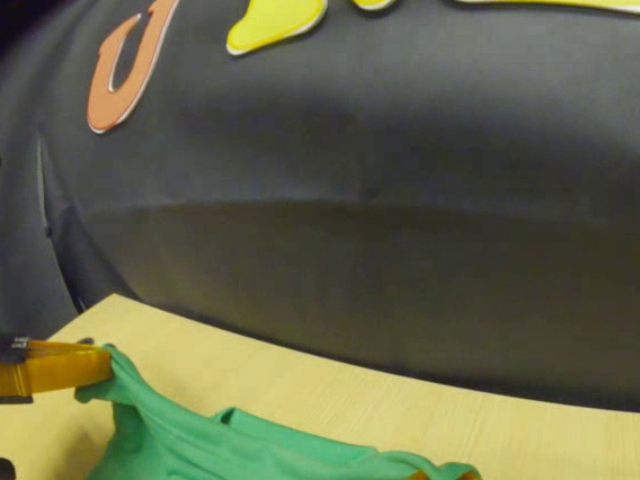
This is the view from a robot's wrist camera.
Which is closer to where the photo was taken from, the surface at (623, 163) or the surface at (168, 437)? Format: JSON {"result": "surface at (623, 163)"}
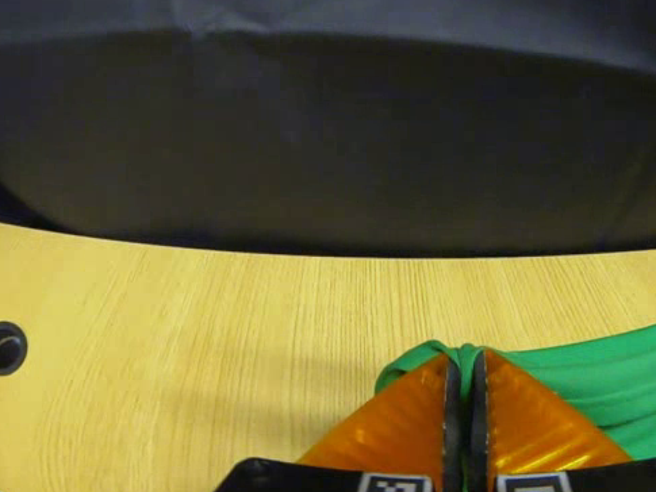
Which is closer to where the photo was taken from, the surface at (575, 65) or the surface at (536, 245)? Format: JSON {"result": "surface at (575, 65)"}
